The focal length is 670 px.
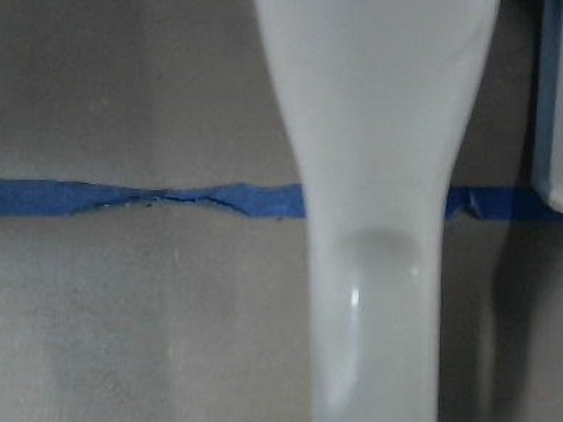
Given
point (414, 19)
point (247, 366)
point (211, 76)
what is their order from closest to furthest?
point (414, 19) < point (211, 76) < point (247, 366)

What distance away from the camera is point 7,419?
0.204 metres

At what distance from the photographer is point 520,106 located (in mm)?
187

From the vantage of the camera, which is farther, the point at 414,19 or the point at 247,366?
the point at 247,366

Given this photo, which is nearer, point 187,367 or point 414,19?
point 414,19

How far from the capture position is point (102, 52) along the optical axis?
0.180 meters

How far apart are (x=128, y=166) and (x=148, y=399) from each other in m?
0.071

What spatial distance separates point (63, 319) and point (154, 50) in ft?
0.265

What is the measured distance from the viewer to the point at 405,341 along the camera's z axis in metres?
0.140

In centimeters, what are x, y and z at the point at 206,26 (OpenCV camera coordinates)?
(-1.9, -4.8, 17.9)

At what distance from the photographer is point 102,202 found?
0.620 ft

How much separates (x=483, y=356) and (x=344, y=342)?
3.21 inches

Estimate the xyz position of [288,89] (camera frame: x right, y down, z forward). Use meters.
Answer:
(0.002, -0.028, 0.157)

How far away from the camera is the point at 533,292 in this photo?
200mm

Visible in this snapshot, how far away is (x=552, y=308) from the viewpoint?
20.2 cm

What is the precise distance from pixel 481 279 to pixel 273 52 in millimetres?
92

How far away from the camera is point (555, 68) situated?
181mm

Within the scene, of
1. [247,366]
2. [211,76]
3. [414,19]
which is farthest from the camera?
[247,366]

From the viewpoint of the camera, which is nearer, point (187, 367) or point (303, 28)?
point (303, 28)

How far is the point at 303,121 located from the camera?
0.154 meters

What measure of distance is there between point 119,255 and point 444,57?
0.342ft

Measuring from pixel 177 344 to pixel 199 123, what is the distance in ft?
0.215

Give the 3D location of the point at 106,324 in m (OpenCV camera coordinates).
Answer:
(-0.051, 0.033, 0.198)
